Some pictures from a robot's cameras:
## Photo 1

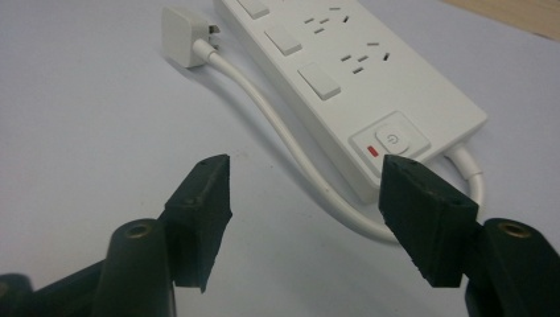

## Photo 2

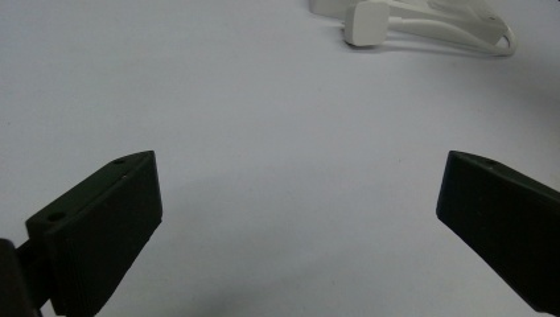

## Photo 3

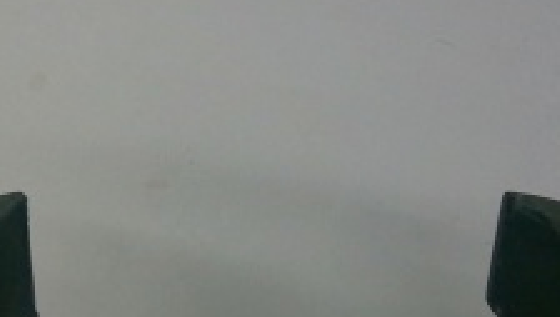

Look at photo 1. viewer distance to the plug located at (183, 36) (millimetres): 202
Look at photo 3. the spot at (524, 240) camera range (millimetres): 88
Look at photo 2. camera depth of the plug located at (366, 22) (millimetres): 255
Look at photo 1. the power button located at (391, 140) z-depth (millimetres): 158
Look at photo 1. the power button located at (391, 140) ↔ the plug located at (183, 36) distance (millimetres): 156
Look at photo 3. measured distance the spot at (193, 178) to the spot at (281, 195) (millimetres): 25
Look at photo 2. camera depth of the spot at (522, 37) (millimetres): 358
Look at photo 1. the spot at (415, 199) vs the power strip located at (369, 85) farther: power strip located at (369, 85)
